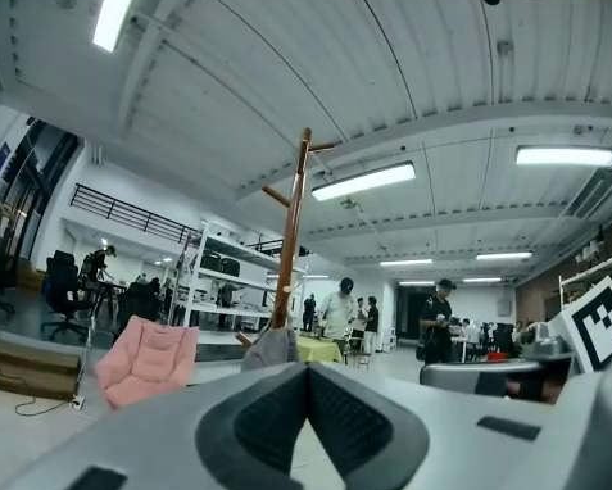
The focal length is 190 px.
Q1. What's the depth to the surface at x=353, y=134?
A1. around 6.0 feet

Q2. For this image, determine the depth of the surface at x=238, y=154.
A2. around 7.3 feet

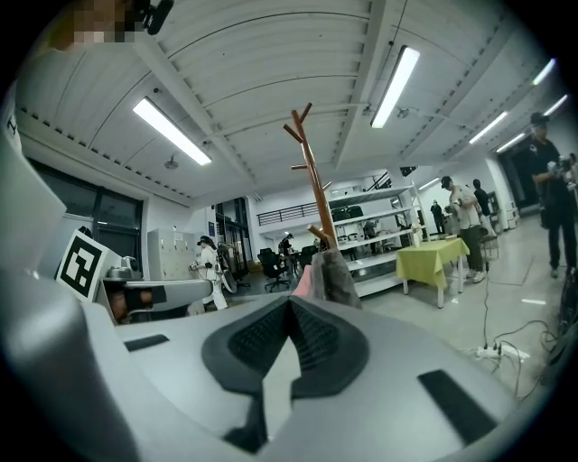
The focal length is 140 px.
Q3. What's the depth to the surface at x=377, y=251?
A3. around 15.5 feet

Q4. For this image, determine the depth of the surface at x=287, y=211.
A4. around 18.7 feet

